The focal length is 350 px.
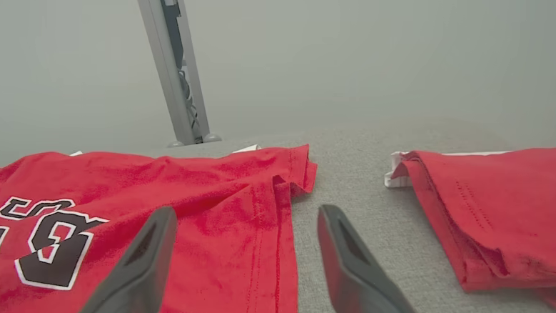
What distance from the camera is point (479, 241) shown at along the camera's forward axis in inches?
8.10

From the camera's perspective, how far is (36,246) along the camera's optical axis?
0.797 feet

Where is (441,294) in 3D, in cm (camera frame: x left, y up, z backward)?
(-9.6, -8.1, -21.1)

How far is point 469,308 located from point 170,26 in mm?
599

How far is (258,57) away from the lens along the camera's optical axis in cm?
65.9

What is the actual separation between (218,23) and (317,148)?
1.181 ft

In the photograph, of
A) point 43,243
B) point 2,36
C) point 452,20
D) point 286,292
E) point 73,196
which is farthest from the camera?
point 452,20

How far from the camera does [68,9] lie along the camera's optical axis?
0.57 metres

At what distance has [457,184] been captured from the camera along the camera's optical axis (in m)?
0.24

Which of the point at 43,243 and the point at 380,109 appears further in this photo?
the point at 380,109

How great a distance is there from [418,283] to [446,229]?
0.155 feet

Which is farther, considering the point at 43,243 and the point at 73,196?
the point at 73,196

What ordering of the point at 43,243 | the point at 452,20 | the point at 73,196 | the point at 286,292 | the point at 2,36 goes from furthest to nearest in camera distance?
1. the point at 452,20
2. the point at 2,36
3. the point at 73,196
4. the point at 43,243
5. the point at 286,292

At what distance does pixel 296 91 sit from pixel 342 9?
6.22 inches

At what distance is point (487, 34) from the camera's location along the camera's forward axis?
0.69 metres

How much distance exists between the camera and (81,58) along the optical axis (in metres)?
0.60

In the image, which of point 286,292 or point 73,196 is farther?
point 73,196

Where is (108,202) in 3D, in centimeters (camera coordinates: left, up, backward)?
(14.3, -3.9, -28.3)

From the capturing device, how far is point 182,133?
0.70 m

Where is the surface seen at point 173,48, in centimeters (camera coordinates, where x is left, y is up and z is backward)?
(19.1, 19.4, -63.7)

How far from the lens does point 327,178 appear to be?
0.32 meters

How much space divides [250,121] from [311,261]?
20.05 inches

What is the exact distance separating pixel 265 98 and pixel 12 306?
55.9 centimetres
